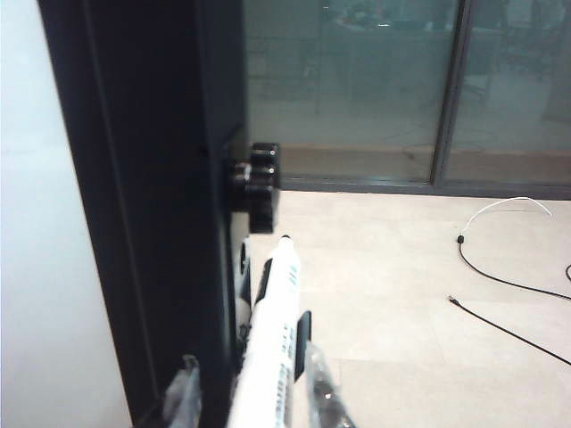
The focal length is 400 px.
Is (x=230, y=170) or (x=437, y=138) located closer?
(x=230, y=170)

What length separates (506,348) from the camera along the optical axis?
4.162ft

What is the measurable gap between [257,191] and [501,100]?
219.1 cm

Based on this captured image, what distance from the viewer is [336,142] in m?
2.043

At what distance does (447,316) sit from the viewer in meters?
1.387

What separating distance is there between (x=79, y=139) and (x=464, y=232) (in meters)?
2.025

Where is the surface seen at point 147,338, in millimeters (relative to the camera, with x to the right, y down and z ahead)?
(-35, 31, 100)

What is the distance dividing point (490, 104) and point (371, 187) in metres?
0.686

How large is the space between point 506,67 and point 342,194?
0.975 metres

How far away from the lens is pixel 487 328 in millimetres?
1344

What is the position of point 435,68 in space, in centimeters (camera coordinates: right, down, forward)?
(67.1, -66.8, 188.3)

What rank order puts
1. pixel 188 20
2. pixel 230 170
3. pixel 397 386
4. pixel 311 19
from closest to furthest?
pixel 188 20 < pixel 230 170 < pixel 397 386 < pixel 311 19

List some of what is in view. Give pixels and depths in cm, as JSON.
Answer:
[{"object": "pen", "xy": [272, 325], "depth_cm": 11.5}, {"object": "black knob", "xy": [256, 182], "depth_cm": 8.9}]

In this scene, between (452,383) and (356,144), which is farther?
(356,144)

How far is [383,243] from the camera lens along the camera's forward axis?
70.33 inches

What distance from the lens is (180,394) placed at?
0.086m

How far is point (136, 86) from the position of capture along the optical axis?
0.232 feet

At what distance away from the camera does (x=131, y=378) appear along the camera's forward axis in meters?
0.112
